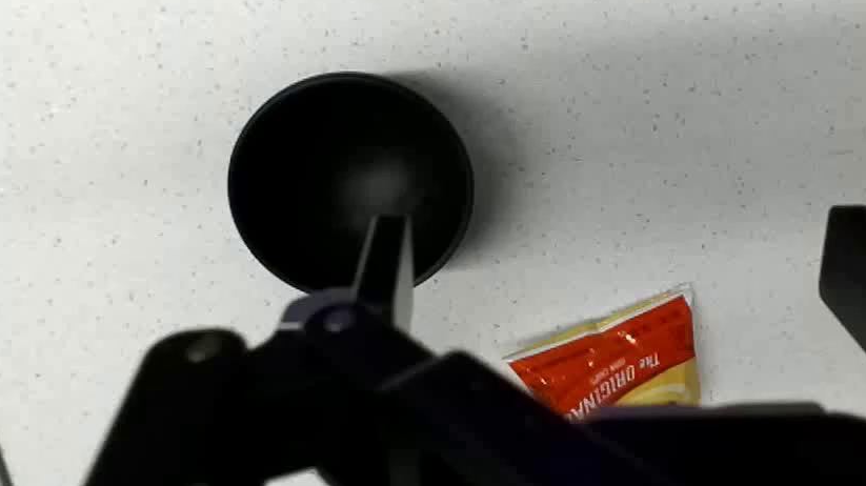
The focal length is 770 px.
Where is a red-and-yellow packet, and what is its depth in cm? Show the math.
Position in the image: (619, 352)
Edge pixels: (506, 362), (695, 344)
Apparent size = sqrt((695 - 506)^2 + (362 - 344)^2) = 190 px
Real size: about 11.7 cm
Depth = focal length * real size / apparent size = 770 * 11.7 / 190 = 47.4 cm
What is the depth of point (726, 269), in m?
0.478
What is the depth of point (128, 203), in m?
0.444
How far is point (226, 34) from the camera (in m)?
0.416
